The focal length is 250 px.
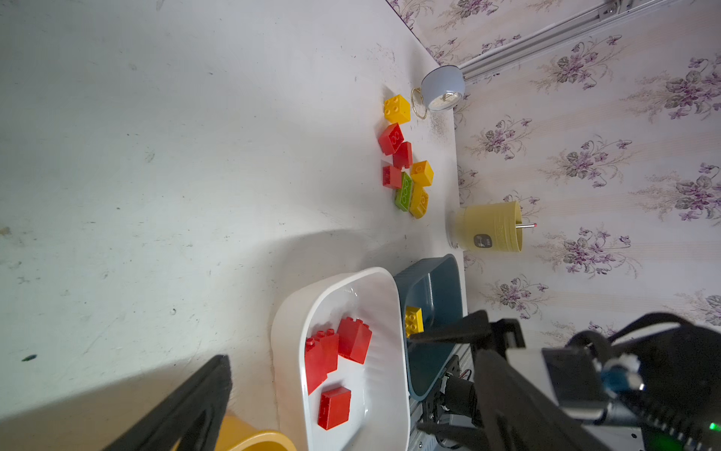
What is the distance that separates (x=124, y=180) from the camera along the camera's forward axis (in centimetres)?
17.9

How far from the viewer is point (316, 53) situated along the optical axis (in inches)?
13.18

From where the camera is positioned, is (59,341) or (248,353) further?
(248,353)

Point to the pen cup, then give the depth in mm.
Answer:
[487,218], 609 mm

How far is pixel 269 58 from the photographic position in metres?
0.278

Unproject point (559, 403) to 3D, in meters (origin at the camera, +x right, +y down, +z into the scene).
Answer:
(0.129, 0.106, 0.159)

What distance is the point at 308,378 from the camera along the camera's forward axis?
25.7 centimetres

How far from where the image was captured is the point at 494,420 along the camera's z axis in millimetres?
84

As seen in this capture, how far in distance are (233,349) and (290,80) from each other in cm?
27.6

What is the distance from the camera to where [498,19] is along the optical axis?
635mm

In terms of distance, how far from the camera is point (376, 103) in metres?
0.439

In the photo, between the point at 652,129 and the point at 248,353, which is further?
the point at 652,129

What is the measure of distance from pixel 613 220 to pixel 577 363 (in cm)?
68.1

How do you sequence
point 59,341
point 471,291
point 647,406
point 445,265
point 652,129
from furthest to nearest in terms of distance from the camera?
point 471,291
point 652,129
point 445,265
point 647,406
point 59,341

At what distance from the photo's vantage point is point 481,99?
80.1cm

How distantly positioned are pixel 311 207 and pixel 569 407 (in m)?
0.274

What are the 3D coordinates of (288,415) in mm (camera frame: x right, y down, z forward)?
(-62, 167, 233)

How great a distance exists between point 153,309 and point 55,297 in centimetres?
5.1
